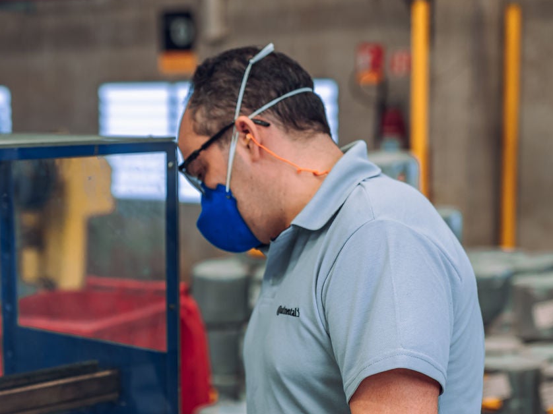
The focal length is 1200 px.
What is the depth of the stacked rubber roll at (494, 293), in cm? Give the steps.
Edges: (470, 250), (488, 328)
Physical size ≈ 38.4 cm
Apparent size = √((488 - 470)² + (328 - 250)²) = 80 px
Depth = focal length · physical size / apparent size = 1200 · 38.4 / 80 = 576.0 cm
